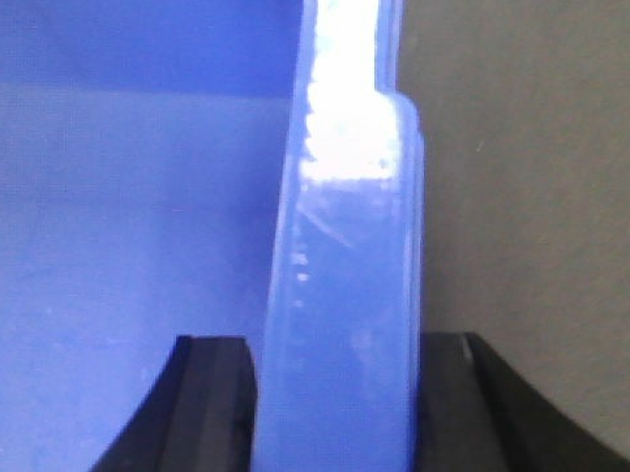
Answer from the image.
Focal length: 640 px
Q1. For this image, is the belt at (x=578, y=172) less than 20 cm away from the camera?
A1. No.

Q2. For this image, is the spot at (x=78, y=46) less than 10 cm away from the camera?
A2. No.

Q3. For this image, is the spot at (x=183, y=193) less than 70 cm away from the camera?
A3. Yes.

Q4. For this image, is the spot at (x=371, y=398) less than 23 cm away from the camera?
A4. Yes.

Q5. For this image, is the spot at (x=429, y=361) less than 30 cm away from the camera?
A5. Yes.

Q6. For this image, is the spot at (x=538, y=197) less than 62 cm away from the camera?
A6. Yes.

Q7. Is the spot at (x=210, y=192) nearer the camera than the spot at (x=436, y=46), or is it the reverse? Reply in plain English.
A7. Comparing the spot at (x=210, y=192) and the spot at (x=436, y=46), the smaller distance from the camera belongs to the spot at (x=210, y=192).

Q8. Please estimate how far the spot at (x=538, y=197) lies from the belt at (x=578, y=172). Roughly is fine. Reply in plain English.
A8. The direct distance between the spot at (x=538, y=197) and the belt at (x=578, y=172) works out to 3 cm.

